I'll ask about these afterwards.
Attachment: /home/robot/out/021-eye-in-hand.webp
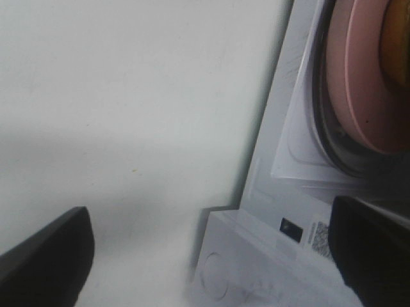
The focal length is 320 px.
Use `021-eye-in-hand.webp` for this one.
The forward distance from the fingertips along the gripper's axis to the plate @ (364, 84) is 21.4 centimetres.
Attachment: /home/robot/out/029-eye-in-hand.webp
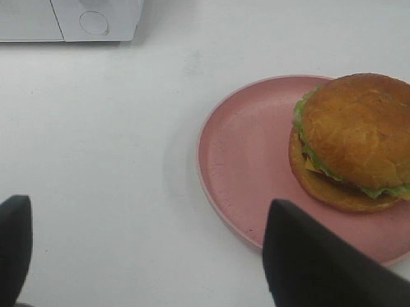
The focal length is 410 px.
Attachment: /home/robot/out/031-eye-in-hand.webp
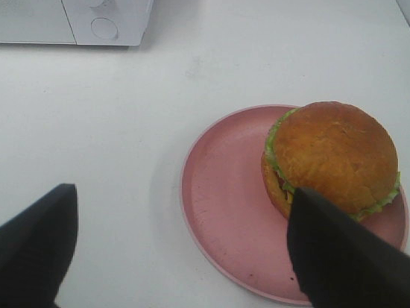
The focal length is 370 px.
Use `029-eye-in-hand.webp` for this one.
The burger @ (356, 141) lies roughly 22.9 centimetres from the fingertips.
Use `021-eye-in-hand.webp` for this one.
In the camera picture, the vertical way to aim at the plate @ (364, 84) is up.
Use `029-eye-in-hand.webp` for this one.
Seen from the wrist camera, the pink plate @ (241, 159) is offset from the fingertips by 9.5 centimetres right.
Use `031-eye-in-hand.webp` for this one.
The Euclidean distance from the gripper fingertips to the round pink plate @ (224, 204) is 26.5 centimetres.
